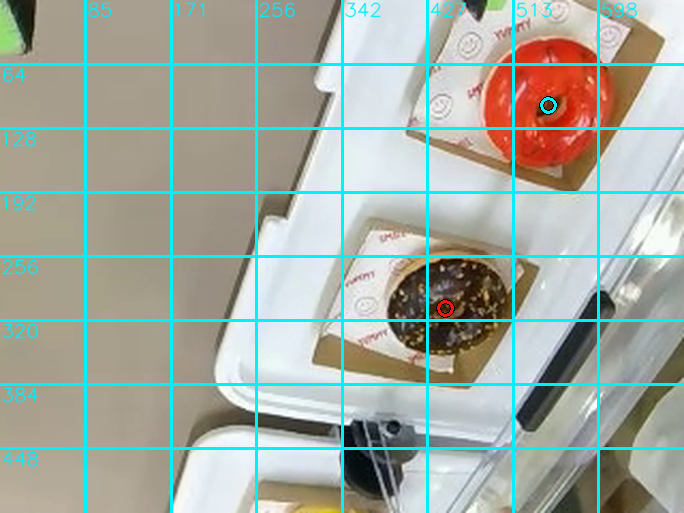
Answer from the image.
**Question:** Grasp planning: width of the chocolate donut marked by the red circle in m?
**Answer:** around 0.092 m

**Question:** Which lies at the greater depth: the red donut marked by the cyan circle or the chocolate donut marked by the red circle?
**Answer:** the chocolate donut

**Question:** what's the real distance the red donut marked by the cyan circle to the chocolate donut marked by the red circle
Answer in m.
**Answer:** around 0.175 m

